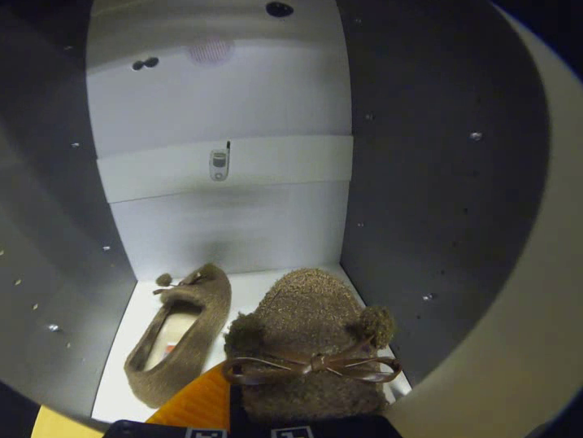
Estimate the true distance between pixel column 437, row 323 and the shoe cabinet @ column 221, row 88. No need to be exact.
35 centimetres
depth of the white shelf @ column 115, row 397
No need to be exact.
16 centimetres
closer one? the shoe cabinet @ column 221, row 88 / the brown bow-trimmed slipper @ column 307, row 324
the brown bow-trimmed slipper
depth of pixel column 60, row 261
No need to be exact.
18 centimetres
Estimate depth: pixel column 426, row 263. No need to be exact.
20 centimetres
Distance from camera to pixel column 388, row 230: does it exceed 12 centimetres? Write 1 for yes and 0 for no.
1
